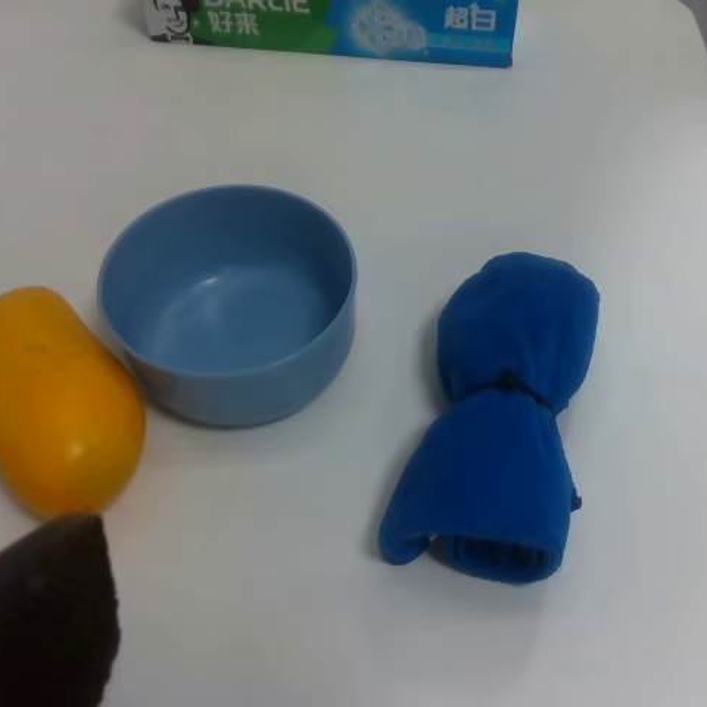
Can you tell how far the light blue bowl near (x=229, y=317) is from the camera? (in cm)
45.7
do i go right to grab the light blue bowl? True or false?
False
